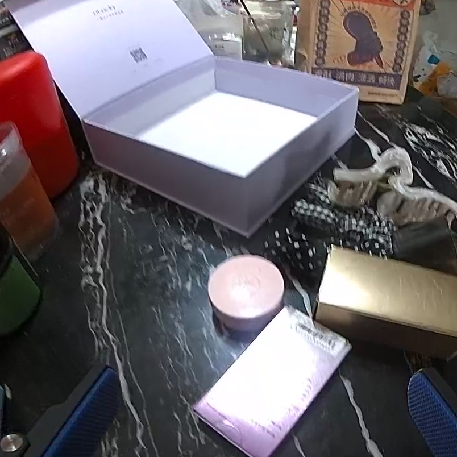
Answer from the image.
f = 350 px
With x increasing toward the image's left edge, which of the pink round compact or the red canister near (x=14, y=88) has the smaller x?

The pink round compact.

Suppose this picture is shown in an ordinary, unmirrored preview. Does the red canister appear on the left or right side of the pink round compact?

Left.

